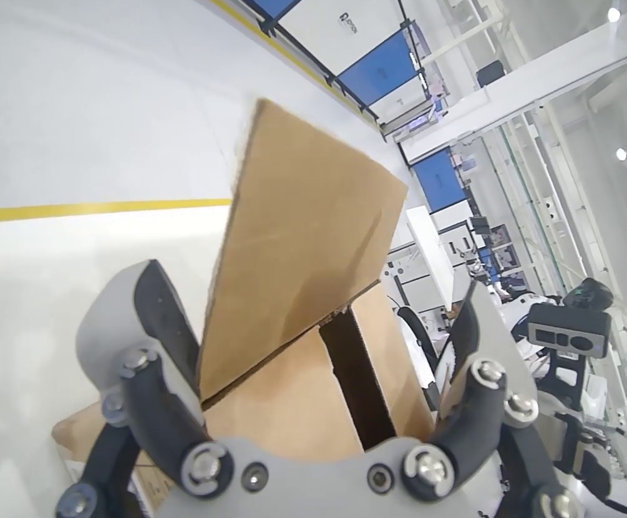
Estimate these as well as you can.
Q1. I'd like the distance from the camera to pixel x=324, y=65.
[a] 5.6 m
[b] 3.5 m
A1. [b] 3.5 m

Q2. Is pixel x=405, y=142 at less than 3 m from the camera?
[a] No
[b] Yes
A2. [a] No

Q3. Please report the distance between the lens and pixel x=464, y=124.
[a] 3.1 m
[b] 5.4 m
A3. [b] 5.4 m

Q4. Please compute the straight-line distance between pixel x=47, y=300 and pixel x=432, y=7.
[a] 6.6 m
[b] 3.7 m
A4. [a] 6.6 m

Q5. i need the depth for pixel x=432, y=7
[a] 2.3 m
[b] 4.8 m
[c] 1.1 m
A5. [b] 4.8 m

